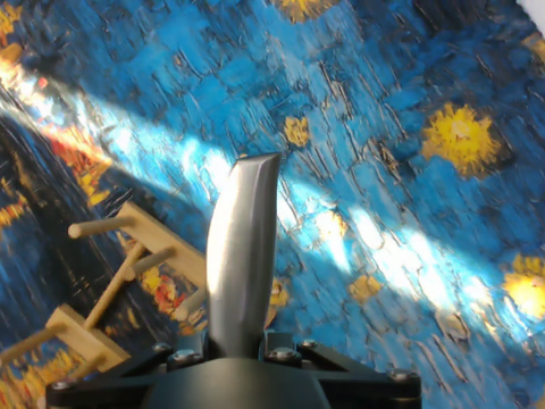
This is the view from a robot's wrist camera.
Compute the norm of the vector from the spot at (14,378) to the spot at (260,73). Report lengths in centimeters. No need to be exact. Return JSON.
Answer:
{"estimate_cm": 35}
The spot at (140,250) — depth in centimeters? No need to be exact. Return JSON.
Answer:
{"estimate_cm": 43}
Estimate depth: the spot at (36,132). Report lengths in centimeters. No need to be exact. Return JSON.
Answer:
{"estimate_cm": 45}
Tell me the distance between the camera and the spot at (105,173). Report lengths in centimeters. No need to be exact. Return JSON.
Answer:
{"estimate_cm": 44}
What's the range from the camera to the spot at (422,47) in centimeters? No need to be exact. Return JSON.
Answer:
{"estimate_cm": 40}
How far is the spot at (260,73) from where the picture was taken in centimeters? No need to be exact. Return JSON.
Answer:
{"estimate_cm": 42}
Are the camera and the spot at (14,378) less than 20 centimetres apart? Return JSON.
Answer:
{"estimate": false}
